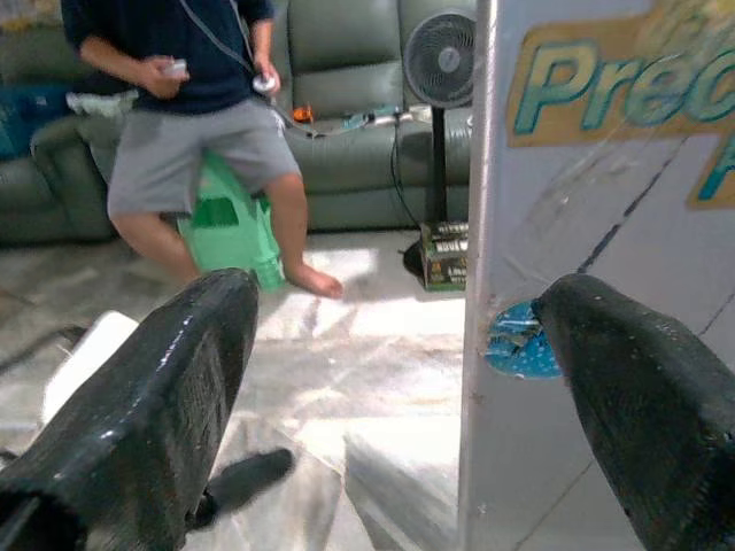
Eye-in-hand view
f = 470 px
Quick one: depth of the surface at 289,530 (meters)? 0.911
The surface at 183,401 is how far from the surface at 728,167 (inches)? 11.2
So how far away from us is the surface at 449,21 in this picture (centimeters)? 120.9
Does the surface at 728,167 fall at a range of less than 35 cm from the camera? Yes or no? Yes.
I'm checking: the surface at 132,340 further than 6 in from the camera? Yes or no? No.
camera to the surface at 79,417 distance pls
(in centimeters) 5.8
